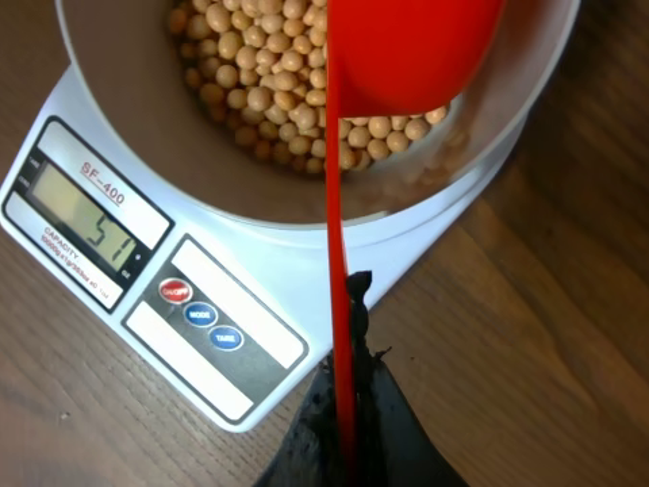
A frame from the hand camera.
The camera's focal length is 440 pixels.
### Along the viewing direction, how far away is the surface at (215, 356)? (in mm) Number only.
186

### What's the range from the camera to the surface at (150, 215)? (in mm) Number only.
179

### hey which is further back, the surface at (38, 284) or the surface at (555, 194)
surface at (38, 284)

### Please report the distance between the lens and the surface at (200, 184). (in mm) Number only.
113

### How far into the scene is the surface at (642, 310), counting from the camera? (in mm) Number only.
172

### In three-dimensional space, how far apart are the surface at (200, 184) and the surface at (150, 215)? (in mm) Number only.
76

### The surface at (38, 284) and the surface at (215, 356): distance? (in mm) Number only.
102

